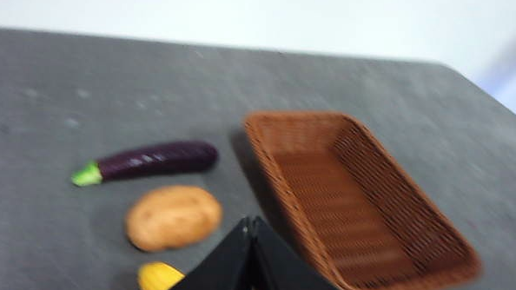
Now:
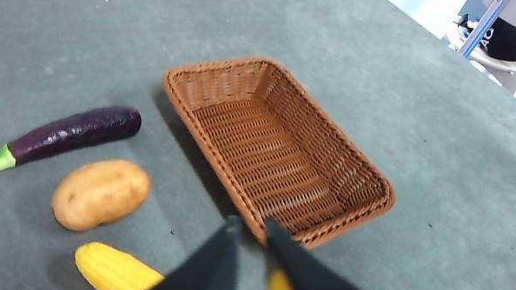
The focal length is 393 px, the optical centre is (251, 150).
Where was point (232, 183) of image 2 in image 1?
[304, 224]
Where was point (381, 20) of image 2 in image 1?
[461, 96]
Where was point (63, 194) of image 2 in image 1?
[140, 212]
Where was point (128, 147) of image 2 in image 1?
[202, 180]
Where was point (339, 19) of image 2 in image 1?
[416, 91]
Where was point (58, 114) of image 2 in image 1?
[143, 143]
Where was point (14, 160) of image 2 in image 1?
[100, 176]
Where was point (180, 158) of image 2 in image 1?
[250, 198]
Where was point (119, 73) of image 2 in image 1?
[201, 115]
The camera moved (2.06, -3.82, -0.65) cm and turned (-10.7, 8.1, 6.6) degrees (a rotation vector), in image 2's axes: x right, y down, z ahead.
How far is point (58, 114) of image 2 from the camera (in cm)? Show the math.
Match in image 1: (143, 143)
Lens distortion: small
With the camera's turn undone = (143, 143) rotated by (10.7, -8.1, -6.6) degrees = (73, 83)
Shift in y = 83 - 114 = -31 px
Pixels from centre = 83 - 150 = -67 px
Depth = (focal length · move down - pixels from centre · move ahead) / shift = (393 · (-3.82) - (-67) · (-0.65)) / (-31) = (-1501.26 - 43.55) / (-31) = -1544.81 / (-31) = 49.8 cm
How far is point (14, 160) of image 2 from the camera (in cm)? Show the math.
Match in image 1: (100, 176)
Lens distortion: small
With the camera's turn undone = (100, 176) rotated by (10.7, -8.1, -6.6) degrees = (32, 123)
Shift in y = 123 - 160 = -37 px
Pixels from centre = 123 - 150 = -27 px
Depth = (focal length · move down - pixels from centre · move ahead) / shift = (393 · (-3.82) - (-27) · (-0.65)) / (-37) = (-1501.26 - 17.55) / (-37) = -1518.81 / (-37) = 41.0 cm
